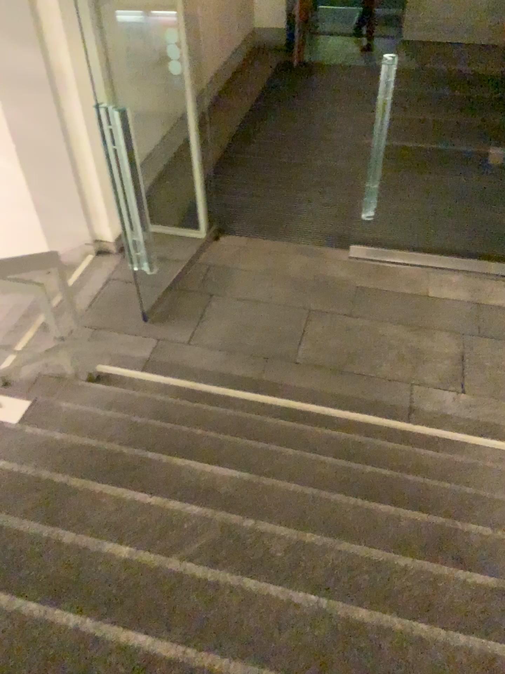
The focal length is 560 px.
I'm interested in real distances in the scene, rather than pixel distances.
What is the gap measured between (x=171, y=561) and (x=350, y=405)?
1.82 meters

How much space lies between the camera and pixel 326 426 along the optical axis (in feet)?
10.3

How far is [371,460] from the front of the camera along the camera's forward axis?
9.12 ft

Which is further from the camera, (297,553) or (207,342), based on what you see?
(207,342)

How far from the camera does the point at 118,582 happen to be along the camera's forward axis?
1792 millimetres

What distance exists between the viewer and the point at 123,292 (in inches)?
173

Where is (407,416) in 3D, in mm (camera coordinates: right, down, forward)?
(929, 511, 3342)

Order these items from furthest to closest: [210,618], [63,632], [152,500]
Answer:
[152,500] > [210,618] > [63,632]

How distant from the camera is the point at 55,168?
4.28m

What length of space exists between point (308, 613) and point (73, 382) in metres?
2.20

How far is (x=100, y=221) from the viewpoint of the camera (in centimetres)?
463

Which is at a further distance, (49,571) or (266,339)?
(266,339)

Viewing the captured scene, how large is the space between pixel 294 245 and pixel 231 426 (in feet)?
7.22

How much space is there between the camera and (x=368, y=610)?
1758 mm

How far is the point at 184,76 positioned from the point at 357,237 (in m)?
1.92

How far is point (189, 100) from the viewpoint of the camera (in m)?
4.02

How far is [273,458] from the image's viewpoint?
8.91ft

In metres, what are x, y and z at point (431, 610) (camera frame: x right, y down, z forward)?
(0.59, 0.92, 1.83)

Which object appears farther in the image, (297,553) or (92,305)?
(92,305)

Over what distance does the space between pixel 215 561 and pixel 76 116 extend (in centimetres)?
330

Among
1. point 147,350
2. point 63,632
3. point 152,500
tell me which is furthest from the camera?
point 147,350

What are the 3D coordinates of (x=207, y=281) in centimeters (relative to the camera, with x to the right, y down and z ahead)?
(-35, -38, 448)

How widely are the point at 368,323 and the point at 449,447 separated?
1304mm
